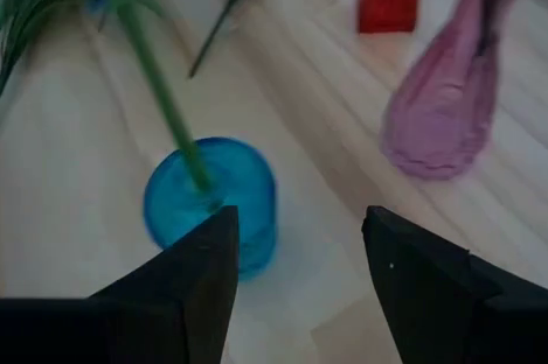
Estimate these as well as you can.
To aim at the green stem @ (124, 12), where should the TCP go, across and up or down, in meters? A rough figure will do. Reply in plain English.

Approximately 0.06 metres to the left and 0.06 metres up.

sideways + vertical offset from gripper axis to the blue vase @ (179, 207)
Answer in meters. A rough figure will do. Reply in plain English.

To line the gripper up with the blue vase @ (179, 207) in its own frame, it should move 0.05 metres to the left and 0.03 metres down.

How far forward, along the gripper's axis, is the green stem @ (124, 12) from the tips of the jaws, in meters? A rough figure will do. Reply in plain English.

Estimated 0.05 metres.

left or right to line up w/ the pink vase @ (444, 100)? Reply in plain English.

Right, no doubt.

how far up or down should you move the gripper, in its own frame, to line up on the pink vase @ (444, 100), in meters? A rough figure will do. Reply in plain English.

Shift 0.01 metres up to line up.

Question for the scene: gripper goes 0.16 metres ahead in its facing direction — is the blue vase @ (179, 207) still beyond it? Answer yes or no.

no

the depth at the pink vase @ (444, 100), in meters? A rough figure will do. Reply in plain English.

It's 0.21 metres away.

